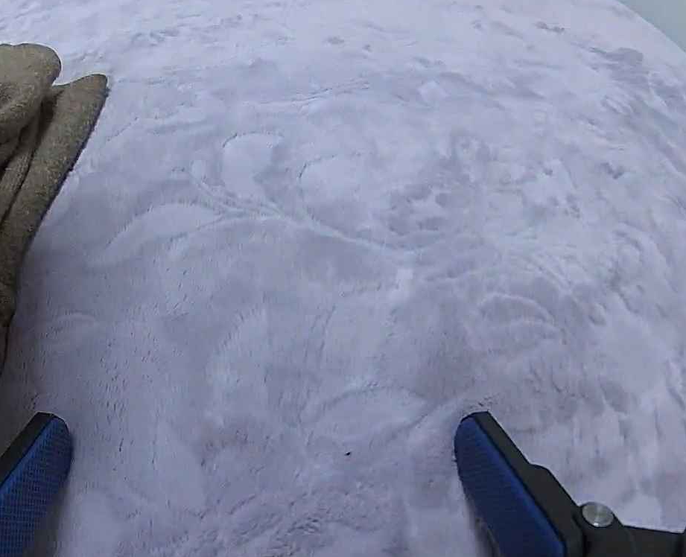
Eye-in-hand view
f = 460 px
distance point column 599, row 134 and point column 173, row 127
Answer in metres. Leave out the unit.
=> 0.220
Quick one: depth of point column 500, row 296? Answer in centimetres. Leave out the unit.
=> 14.0
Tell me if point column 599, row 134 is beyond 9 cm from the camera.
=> Yep.
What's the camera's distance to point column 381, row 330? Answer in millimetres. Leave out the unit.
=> 129
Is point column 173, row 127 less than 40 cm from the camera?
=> Yep.
